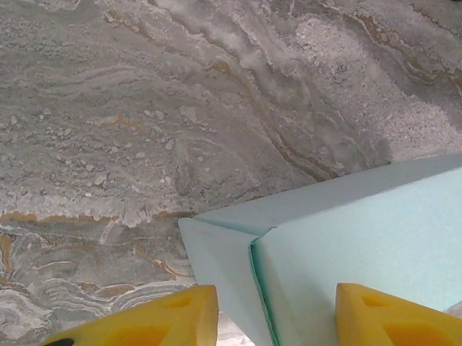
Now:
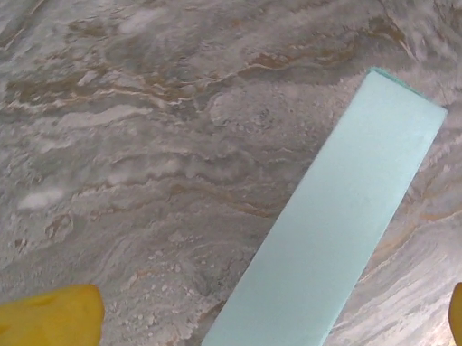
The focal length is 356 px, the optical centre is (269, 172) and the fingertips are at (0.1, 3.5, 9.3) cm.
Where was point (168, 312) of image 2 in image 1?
[127, 184]
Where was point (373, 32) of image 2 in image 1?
[454, 79]
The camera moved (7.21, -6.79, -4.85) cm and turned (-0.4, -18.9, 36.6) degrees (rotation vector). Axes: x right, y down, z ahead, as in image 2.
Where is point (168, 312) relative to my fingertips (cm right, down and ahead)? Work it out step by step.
Same point in image 1: (127, 184)
Lens distortion: small
Corrected for the turn = (127, 184) rotated by (0.4, 18.9, -36.6) degrees = (276, 223)
Parallax in x = 276 − 168 = 108 px
Pixels from centre = 276 − 269 = 7 px
Depth = (focal length × move right − pixels from centre × move ahead) ÷ parallax = (356 × 7.21 − 7 × (-4.85)) ÷ 108 = (2566.76 − (-33.95)) ÷ 108 = 2600.71 ÷ 108 = 24.1 cm
Right of the camera = (x − centre x) × depth ÷ focal length = (168 − 269) × 24.1 ÷ 356 = -6.8 cm
Down from the camera = (y − centre y) × depth ÷ focal length = (312 − 172) × 24.1 ÷ 356 = 9.5 cm
Offset = (right, down, depth) − fingertips = (-6.8, 9.5, 24.1) − (0.1, 3.5, 9.3) = (-6.9, 6.0, 14.8) cm
Between the fingers? no
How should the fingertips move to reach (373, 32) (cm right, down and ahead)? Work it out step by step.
Same point in image 1: (454, 79)
Lens distortion: small
Corrected for the turn = (454, 79) rotated by (0.4, 18.9, -36.6) degrees = (504, -99)
Parallax in x = 504 − 373 = 131 px
Pixels from centre = 504 − 269 = 235 px
Depth = (focal length × move right − pixels from centre × move ahead) ÷ parallax = (356 × 7.21 − 235 × (-4.85)) ÷ 131 = (2566.76 − (-1139.75)) ÷ 131 = 3706.51 ÷ 131 = 28.3 cm
Right of the camera ≈ 8.4 cm
Down from the camera ≈ -11.2 cm
Offset = (right, down, depth) − fingertips = (8.4, -11.2, 28.3) − (0.1, 3.5, 9.3) = (8.3, -14.7, 19.0) cm
Between the fingers? no
